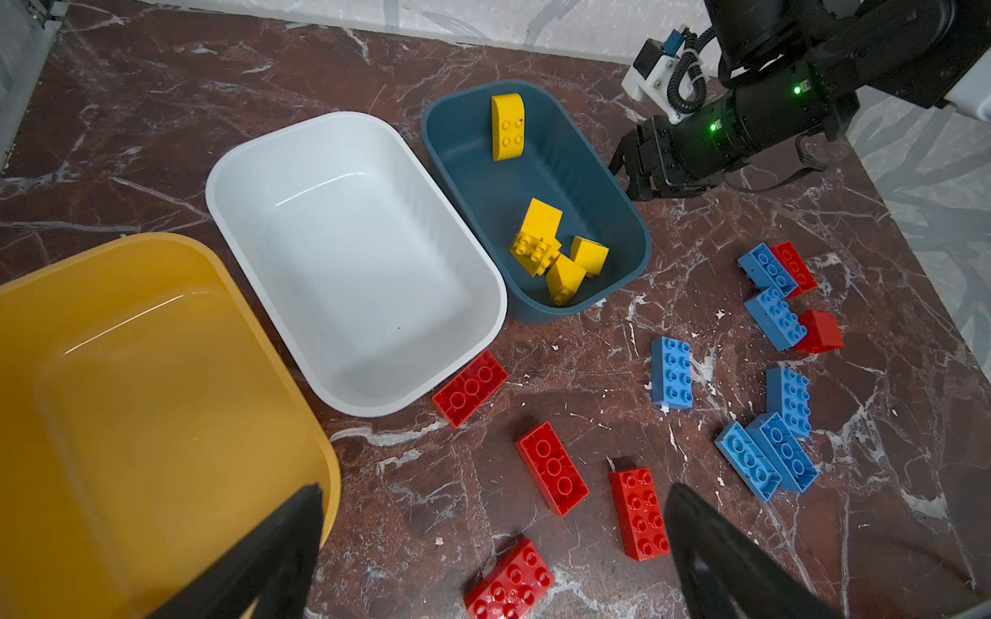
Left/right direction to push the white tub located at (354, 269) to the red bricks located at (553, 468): right.
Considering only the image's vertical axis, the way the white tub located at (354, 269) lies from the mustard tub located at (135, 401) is up.
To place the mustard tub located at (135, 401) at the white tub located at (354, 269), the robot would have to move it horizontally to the right in the image.
